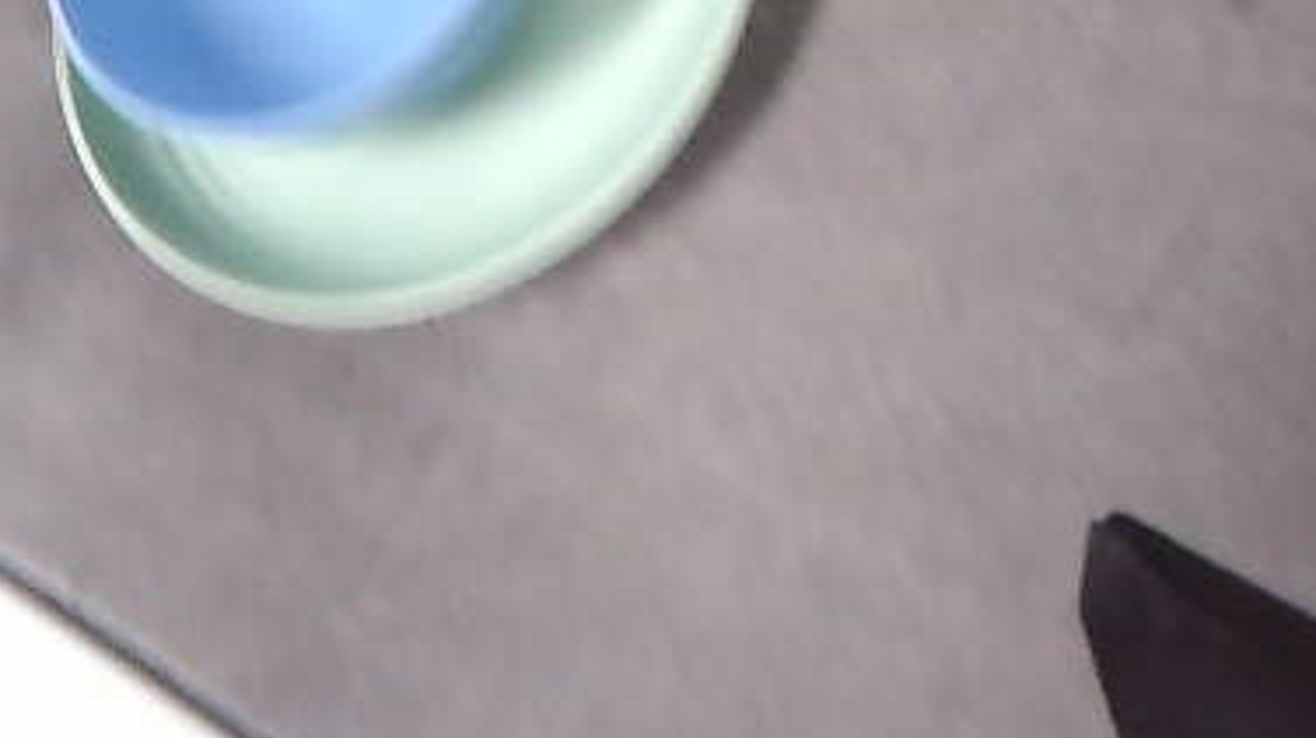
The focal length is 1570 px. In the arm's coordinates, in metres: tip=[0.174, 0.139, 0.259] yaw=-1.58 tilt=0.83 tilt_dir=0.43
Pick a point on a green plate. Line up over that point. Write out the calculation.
Green plate: at (411, 215)
Going straight down, the gripper lands at: (987, 709)
Gap right in the picture: about -0.127 m
Gap up in the picture: about 0.120 m
Picture right, in the arm's axes = (cos(yaw), sin(yaw)) = (cos(-1.58), sin(-1.58)) = (-0.009, -1.000)
Picture up, in the arm's axes = (-sin(yaw), cos(yaw)) = (1.000, -0.009)
Move = gap right * picture right + gap up * picture up = -0.127 * (-0.009, -1.000) + 0.120 * (1.000, -0.009) = (0.121, 0.126) m
Target = tip + move = (0.174, 0.139) + (0.121, 0.126) = (0.295, 0.265) m
Length of the move = sqrt(0.121^2 + 0.126^2) = 0.175 m
Lined up already (within 0.02 m)? 0.175 >= 0.02, so no
